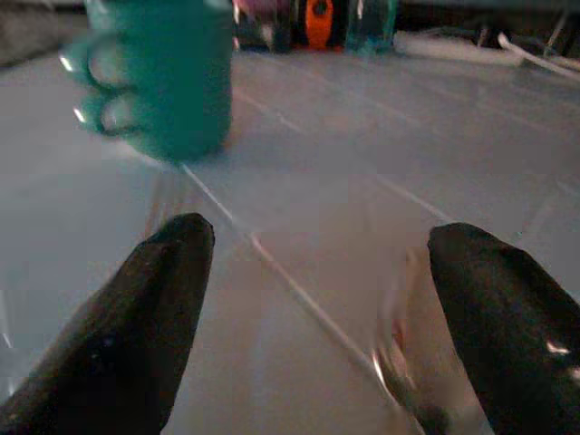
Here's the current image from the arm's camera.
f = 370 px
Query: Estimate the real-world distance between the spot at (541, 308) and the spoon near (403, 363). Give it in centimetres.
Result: 7.8 cm
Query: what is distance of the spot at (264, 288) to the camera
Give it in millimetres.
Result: 155 mm
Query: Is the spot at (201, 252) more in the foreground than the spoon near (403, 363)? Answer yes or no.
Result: yes
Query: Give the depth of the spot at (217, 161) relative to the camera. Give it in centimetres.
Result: 24.0 cm
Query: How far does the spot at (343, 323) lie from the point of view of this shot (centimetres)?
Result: 14.4 cm
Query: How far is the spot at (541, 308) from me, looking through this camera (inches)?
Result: 2.5 in
